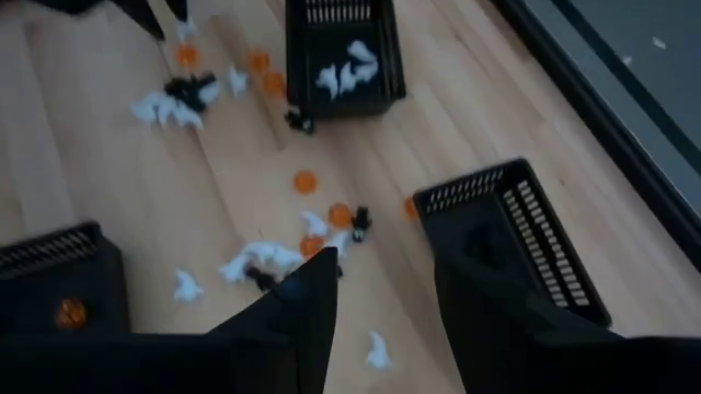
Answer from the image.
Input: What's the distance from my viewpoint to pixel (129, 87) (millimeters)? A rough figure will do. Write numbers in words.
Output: Three hundred ninety-five millimetres.
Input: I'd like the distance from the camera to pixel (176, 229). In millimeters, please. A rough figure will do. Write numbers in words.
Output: Three hundred forty-seven millimetres.
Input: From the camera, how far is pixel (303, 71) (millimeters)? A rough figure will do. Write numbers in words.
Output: Three hundred eighty-four millimetres.
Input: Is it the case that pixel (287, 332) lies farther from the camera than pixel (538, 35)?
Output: Nope.
